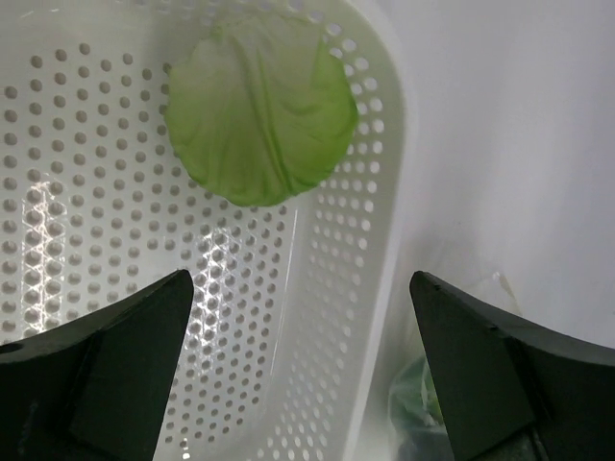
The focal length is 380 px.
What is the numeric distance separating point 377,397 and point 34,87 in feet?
1.154

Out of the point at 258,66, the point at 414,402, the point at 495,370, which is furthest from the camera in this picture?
the point at 414,402

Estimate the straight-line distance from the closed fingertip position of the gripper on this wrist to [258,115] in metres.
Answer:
0.076

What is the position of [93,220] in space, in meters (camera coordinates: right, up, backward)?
(-0.127, 0.008, -0.220)

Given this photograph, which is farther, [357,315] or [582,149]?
[582,149]

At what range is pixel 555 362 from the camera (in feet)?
0.217

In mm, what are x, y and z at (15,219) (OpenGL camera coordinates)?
(-161, 8, -204)

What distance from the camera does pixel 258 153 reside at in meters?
0.171

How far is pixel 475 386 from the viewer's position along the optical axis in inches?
3.81

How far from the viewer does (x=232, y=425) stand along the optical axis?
29.3cm

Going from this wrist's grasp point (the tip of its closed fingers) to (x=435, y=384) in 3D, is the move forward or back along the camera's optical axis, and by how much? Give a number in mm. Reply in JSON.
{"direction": "back", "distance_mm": 23}

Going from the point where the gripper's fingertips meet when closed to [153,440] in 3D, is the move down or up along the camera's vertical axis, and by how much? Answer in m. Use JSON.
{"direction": "down", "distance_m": 0.043}

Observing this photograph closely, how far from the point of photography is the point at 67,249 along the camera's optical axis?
0.218 meters

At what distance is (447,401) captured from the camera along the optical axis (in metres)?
0.115

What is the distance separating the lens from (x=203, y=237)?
25.0 centimetres

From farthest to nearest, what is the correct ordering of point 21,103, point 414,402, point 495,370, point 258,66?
point 414,402, point 21,103, point 258,66, point 495,370

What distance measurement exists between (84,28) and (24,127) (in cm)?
6.1

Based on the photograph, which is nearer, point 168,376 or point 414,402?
point 168,376

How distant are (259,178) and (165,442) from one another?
219 mm

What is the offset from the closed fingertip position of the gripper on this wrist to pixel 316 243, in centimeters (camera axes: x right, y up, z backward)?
(0.7, 1.3, -11.8)

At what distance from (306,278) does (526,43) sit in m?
0.288

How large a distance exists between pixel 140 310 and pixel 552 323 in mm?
493

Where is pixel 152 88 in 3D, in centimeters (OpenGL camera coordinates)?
(-9.2, 8.5, -21.7)

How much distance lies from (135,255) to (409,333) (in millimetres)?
250

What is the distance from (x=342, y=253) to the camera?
24.2 cm

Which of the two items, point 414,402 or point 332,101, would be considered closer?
point 332,101

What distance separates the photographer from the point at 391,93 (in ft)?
0.647
